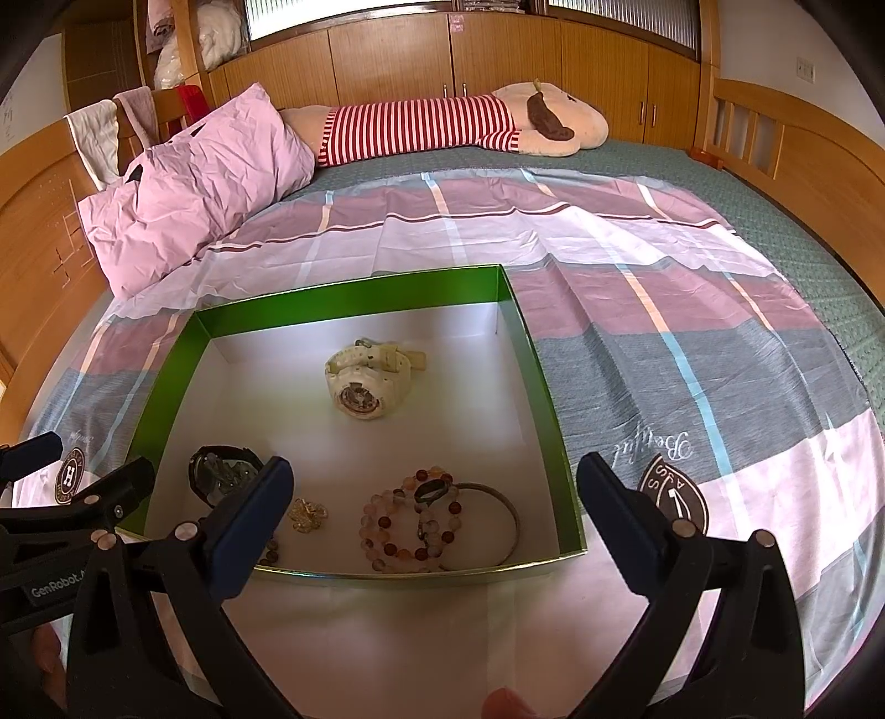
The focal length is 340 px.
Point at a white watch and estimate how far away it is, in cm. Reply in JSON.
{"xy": [365, 382], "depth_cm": 22.8}
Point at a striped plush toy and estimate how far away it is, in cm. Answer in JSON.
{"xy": [454, 125], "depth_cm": 75.9}
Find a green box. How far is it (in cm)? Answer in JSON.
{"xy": [520, 327], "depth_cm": 20.8}
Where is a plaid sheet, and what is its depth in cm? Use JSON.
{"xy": [664, 343], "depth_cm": 27.7}
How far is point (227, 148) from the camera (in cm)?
51.9
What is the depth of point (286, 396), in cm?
27.4
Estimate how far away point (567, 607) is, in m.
0.15
